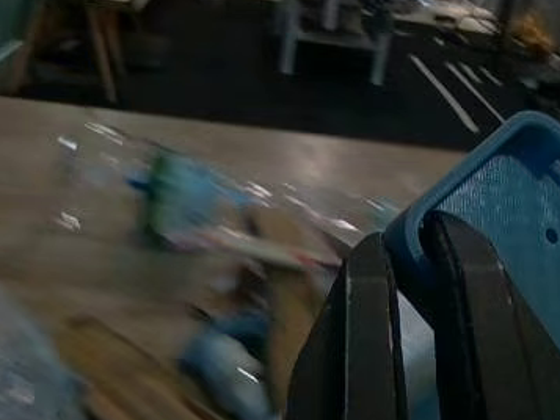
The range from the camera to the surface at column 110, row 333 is 33.5 centimeters.
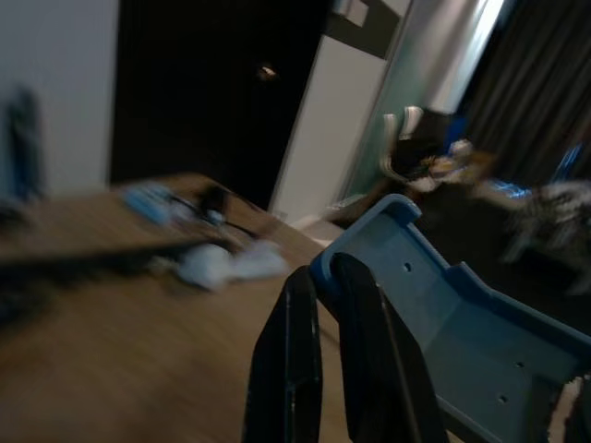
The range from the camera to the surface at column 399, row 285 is 16.1 centimeters.
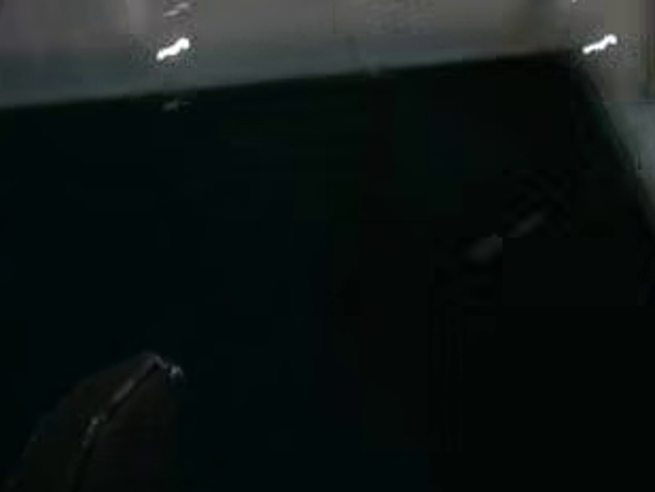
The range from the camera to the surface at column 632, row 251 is 103.2 centimeters.
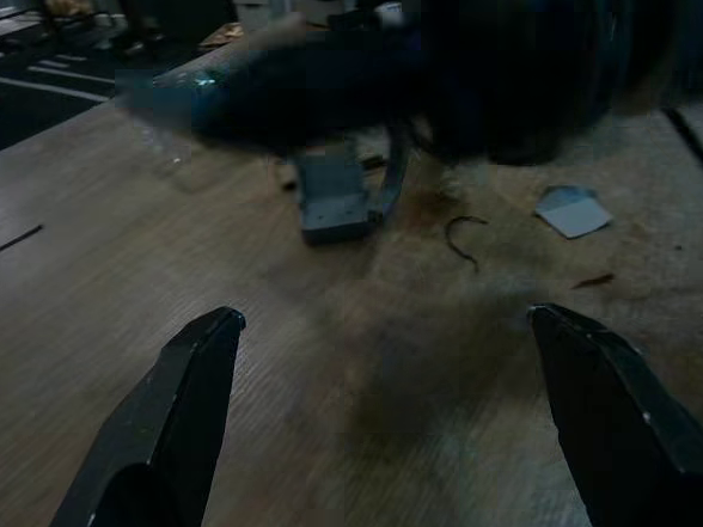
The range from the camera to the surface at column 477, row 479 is 19.0 centimeters.
